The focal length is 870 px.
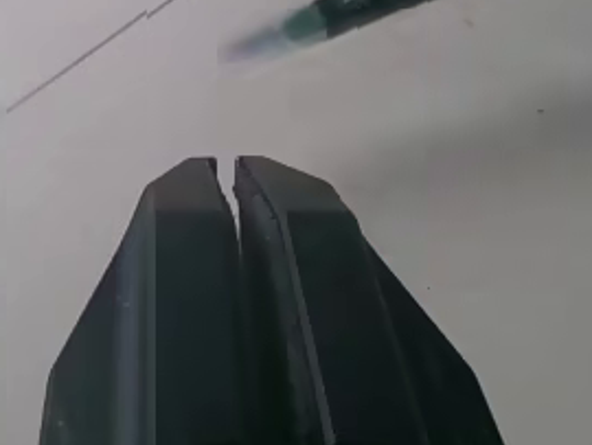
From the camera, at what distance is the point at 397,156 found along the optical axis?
0.236m

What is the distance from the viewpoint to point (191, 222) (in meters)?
0.077

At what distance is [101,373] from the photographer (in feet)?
0.214

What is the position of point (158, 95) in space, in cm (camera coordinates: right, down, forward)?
(-4.2, -3.9, 26.5)

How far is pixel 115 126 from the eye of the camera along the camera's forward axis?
0.844ft

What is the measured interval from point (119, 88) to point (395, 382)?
21.9 cm

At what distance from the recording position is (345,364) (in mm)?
67

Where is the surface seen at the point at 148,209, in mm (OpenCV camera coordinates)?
(-14, -1, 79)

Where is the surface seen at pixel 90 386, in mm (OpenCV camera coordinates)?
(-15, 12, 65)

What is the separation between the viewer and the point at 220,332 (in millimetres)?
68

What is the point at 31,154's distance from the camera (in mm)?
253

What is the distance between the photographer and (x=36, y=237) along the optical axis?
0.229 m

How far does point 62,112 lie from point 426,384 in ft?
0.713

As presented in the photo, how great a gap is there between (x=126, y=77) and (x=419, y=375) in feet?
0.729

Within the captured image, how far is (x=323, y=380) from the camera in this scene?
6.5cm

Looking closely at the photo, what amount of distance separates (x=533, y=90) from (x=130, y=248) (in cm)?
19.1
